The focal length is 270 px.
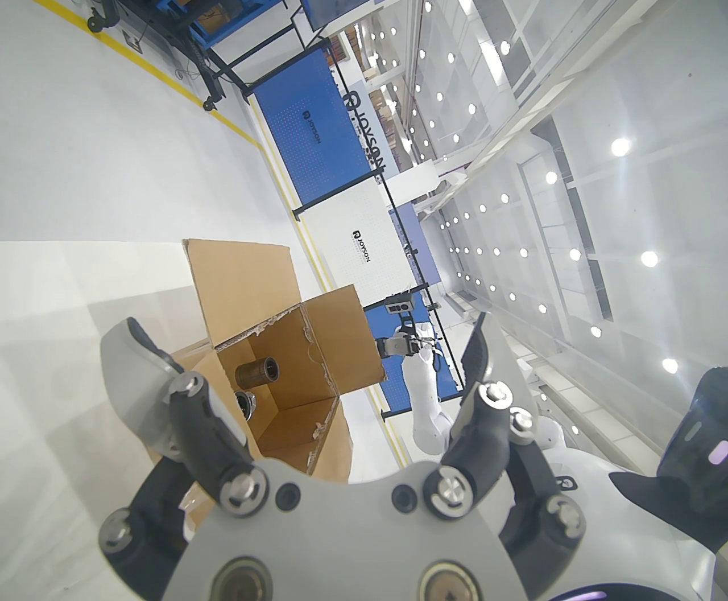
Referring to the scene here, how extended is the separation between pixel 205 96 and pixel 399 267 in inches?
95.28

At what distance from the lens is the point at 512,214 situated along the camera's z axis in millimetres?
5844

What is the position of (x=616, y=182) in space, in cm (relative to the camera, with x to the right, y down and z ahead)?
(388.6, -177.1, 365.9)

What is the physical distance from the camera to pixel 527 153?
483.8cm

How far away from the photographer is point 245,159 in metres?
2.564

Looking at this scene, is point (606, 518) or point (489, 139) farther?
point (489, 139)

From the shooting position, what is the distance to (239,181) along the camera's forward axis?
228.9 cm

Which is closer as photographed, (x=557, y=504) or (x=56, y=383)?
(x=557, y=504)

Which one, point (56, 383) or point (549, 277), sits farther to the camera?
point (549, 277)

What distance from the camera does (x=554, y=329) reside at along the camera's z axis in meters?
6.001

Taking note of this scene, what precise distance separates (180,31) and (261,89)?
134.2 cm

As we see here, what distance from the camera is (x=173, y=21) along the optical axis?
174.6cm

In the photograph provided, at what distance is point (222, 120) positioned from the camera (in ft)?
7.748

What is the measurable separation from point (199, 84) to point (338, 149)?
55.63 inches

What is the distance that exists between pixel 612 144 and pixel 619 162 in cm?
26.9

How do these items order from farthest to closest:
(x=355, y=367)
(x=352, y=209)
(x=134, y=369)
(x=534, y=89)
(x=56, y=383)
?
1. (x=534, y=89)
2. (x=352, y=209)
3. (x=355, y=367)
4. (x=56, y=383)
5. (x=134, y=369)

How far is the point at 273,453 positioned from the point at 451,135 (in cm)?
747.4

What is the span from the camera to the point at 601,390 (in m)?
4.998

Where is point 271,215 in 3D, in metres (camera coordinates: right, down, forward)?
(-0.754, -0.888, 2.679)

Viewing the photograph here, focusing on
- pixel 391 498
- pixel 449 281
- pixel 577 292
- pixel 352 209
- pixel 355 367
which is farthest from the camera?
pixel 449 281

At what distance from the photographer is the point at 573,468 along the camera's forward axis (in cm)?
42.4

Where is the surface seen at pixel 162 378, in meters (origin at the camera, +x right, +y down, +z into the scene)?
(-0.052, 0.021, 0.075)

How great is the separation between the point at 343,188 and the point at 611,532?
320.9 cm
